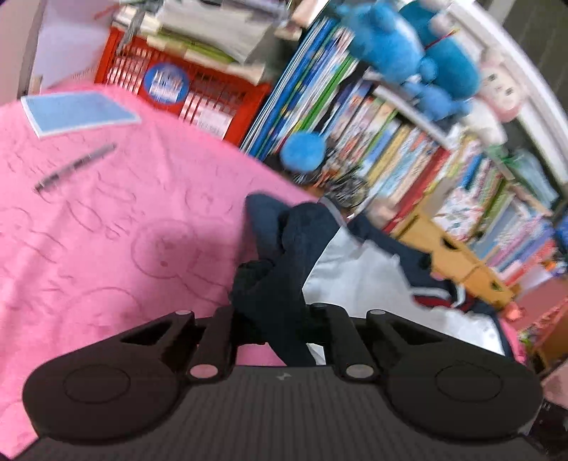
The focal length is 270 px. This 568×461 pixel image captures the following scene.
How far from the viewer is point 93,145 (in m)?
0.252

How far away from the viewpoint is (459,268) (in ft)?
1.724

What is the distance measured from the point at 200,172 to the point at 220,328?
0.286m

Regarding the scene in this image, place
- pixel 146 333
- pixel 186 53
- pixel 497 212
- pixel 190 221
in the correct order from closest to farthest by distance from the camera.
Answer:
1. pixel 146 333
2. pixel 190 221
3. pixel 186 53
4. pixel 497 212

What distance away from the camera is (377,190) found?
0.513m

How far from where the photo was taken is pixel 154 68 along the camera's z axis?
372 millimetres

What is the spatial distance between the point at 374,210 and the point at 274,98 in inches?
11.28

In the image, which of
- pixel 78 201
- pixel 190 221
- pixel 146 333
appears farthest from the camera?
pixel 190 221

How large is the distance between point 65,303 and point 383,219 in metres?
0.521

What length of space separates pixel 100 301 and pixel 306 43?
0.439 m

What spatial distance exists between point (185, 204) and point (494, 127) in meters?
0.637

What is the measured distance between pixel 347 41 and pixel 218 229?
363mm

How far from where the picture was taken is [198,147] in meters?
0.380

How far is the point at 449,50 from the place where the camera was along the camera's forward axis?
13.09 inches

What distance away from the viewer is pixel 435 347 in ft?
0.206

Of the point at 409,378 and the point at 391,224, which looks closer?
the point at 409,378

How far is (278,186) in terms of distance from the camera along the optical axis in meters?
0.421

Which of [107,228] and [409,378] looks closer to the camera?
[409,378]

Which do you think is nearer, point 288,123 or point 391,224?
point 288,123

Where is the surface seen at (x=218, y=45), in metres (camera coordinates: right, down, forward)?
(-0.092, -0.262, 0.300)

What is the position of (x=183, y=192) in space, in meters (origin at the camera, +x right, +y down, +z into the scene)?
(-0.113, -0.044, 0.284)

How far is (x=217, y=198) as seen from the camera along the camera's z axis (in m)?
0.308

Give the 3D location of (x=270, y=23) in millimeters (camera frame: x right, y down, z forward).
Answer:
(-20, -308, 305)
